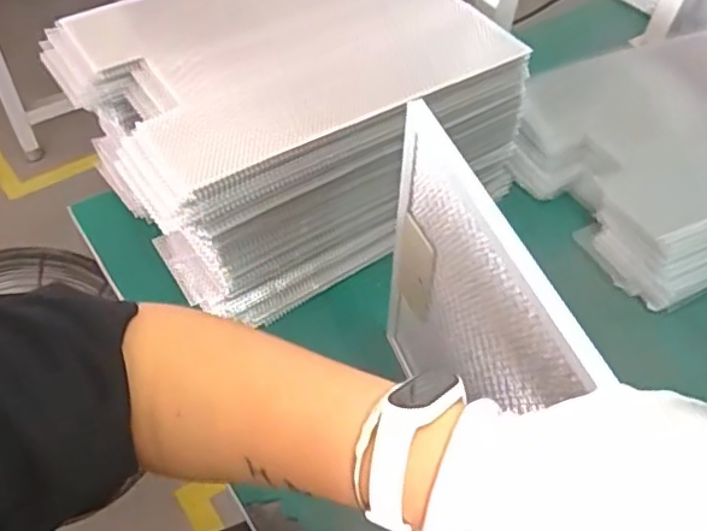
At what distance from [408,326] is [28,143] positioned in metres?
1.61

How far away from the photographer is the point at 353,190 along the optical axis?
0.58m

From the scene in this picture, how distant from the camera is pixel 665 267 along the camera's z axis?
621 mm

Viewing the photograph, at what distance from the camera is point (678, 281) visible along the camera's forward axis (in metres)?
0.62

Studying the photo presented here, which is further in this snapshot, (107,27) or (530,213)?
(530,213)

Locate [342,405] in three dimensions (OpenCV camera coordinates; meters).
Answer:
(-0.006, 0.068, 0.326)

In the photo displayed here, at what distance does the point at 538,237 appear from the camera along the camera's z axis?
71.7 cm

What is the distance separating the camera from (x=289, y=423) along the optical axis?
0.33 meters

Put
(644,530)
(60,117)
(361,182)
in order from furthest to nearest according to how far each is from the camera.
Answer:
(60,117)
(361,182)
(644,530)

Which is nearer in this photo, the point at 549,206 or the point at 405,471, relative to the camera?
the point at 405,471

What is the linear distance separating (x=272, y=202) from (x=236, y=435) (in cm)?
23.7

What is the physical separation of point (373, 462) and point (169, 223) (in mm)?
263

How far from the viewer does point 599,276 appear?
0.68 meters

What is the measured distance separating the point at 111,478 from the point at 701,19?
894mm

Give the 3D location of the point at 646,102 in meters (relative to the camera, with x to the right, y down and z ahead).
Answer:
(0.302, -0.168, 0.727)

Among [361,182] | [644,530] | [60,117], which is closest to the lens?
[644,530]

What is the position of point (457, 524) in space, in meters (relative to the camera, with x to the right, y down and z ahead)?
(0.042, 0.106, 0.275)

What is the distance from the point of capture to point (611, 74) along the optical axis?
0.74m

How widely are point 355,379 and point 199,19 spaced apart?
42.9cm

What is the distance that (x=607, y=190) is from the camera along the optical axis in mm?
664

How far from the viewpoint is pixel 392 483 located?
293 mm

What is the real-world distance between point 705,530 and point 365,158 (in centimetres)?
38.4
